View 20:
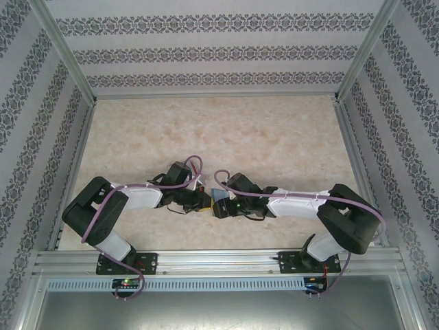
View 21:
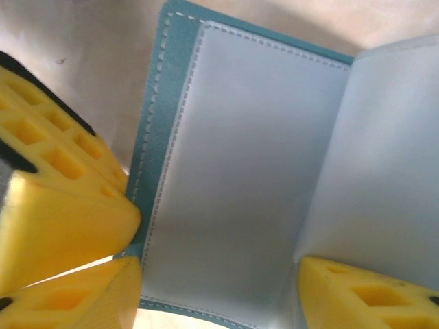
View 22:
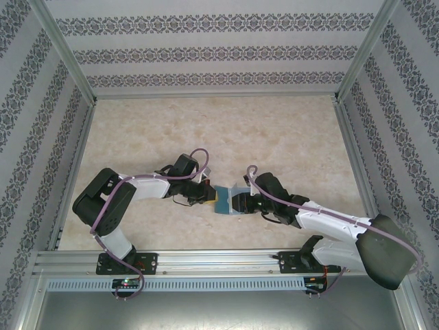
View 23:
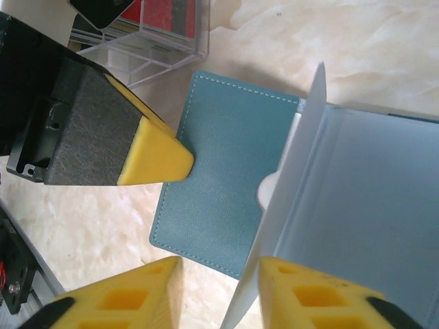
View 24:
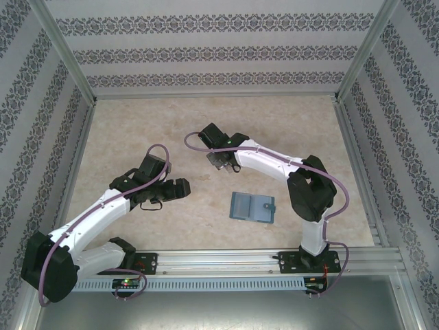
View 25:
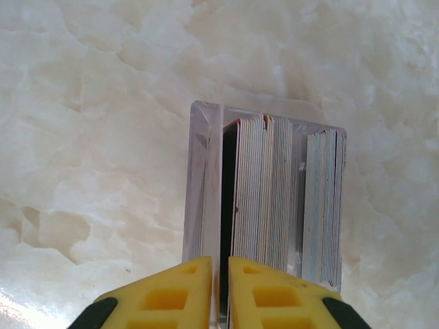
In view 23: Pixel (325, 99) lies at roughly 13.4 centimetres from the camera.
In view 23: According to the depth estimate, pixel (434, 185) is 10.9 centimetres from the camera.
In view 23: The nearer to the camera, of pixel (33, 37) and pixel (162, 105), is pixel (33, 37).
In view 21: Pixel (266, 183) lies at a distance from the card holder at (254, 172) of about 0.5 centimetres.
